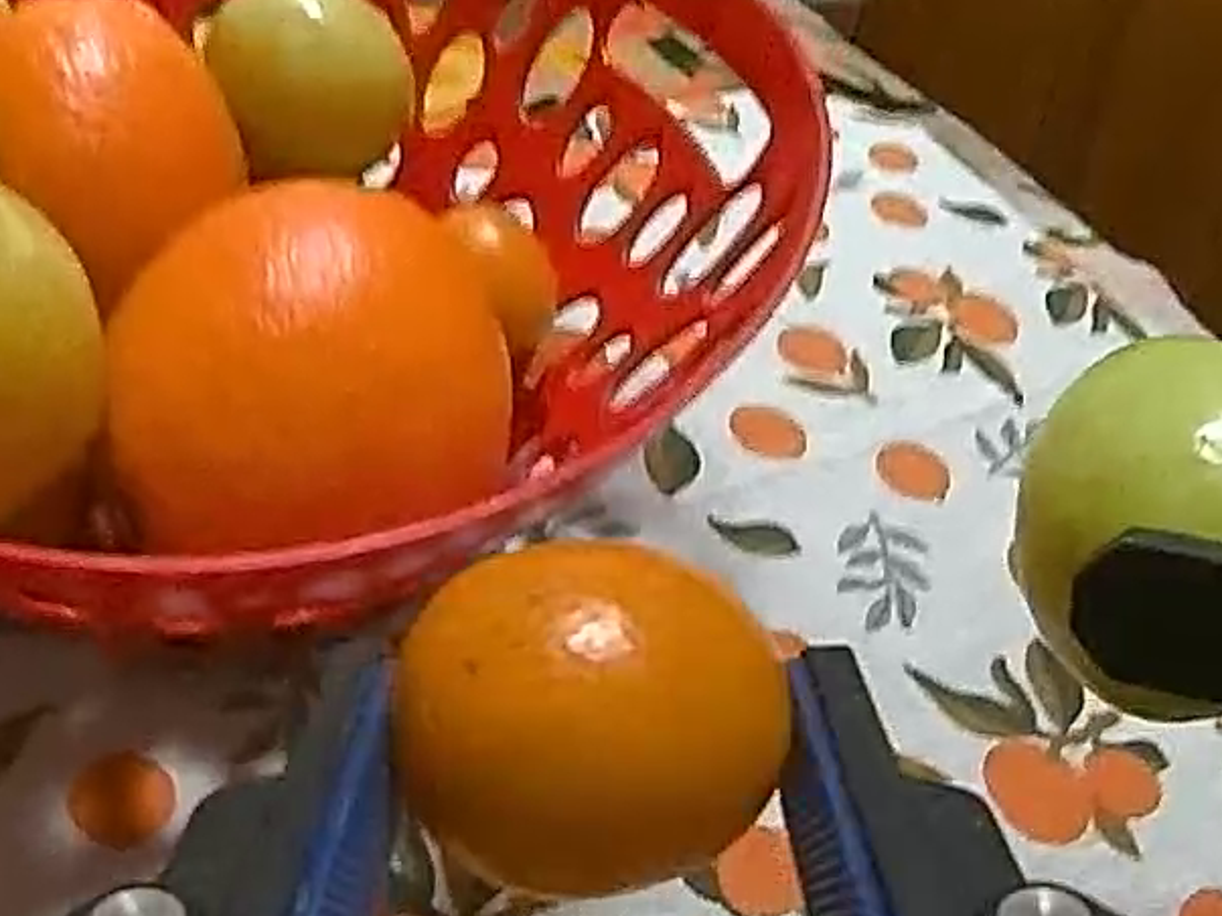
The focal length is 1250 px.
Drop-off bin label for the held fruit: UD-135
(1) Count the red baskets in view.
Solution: There is one red basket.
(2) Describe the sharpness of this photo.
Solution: The photo is somewhat soft, with fine details smeared.
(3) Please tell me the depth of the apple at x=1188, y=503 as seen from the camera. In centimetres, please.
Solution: 14.2
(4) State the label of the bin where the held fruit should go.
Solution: The held fruit should go to bin UD-135.
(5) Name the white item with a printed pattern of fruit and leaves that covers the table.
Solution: A tablecloth.
